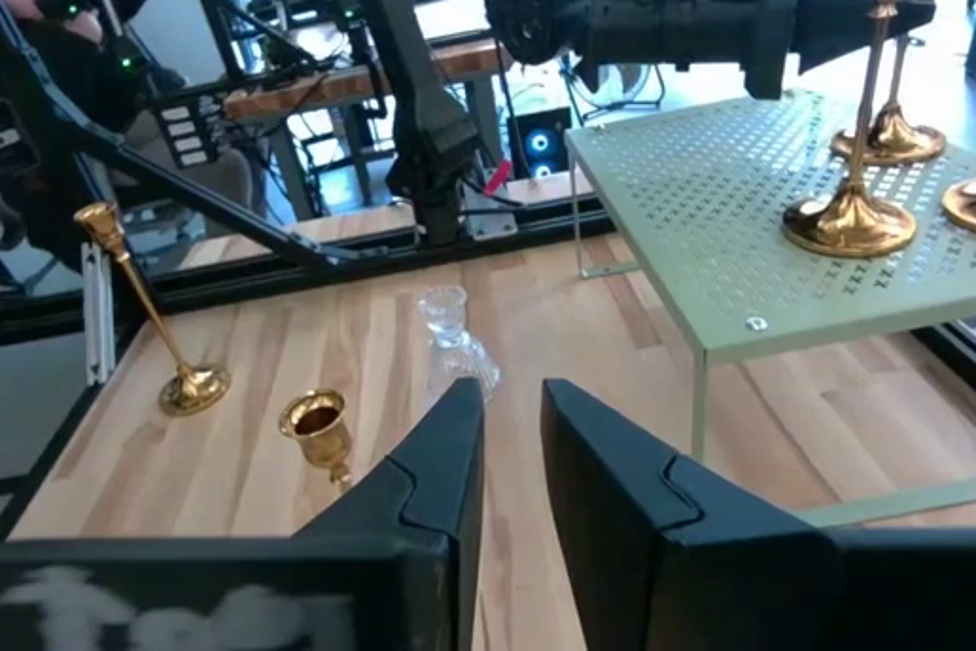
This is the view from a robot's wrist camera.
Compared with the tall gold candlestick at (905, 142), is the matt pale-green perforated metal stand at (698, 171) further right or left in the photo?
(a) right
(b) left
(b) left
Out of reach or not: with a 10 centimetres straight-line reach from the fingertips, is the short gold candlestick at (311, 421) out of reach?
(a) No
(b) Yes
(b) Yes
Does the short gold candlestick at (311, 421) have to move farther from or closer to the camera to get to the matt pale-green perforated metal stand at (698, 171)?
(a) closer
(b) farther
(b) farther
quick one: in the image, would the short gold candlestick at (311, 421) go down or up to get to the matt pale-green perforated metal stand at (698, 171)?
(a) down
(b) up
(b) up
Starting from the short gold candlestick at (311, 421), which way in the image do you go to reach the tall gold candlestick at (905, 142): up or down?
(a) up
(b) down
(a) up
